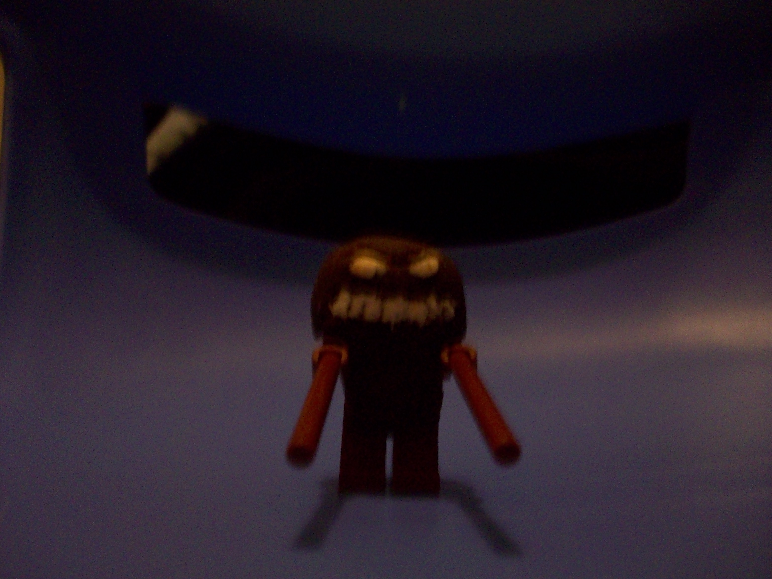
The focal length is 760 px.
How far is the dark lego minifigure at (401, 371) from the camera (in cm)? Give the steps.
Edges: (402, 239), (402, 494)
Actual size ≈ 3.7 cm
Size in the image = 494 − 239 = 255 px
Depth = focal length × actual size ÷ size in the image = 760 × 3.7 ÷ 255 = 11.0 cm
